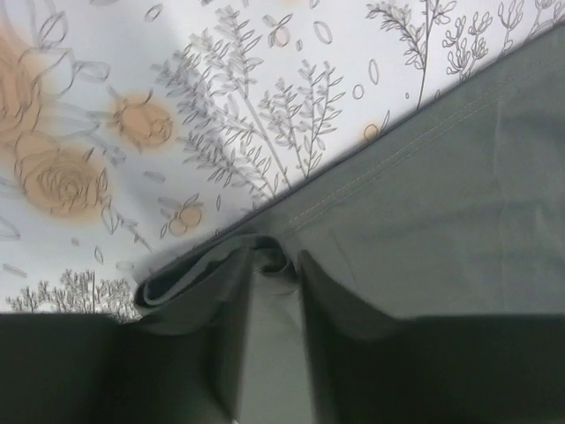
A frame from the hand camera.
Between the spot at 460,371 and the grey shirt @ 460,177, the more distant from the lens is the grey shirt @ 460,177.
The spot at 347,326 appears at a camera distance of 2.7 in.
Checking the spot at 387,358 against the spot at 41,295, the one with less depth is the spot at 387,358.
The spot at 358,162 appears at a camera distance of 7.0 in.
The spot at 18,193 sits 5.1 in from the camera.
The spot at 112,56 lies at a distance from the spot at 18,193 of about 2.5 in.
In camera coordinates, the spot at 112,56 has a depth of 4.8 in.
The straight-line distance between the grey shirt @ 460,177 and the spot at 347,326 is 7.0 in.
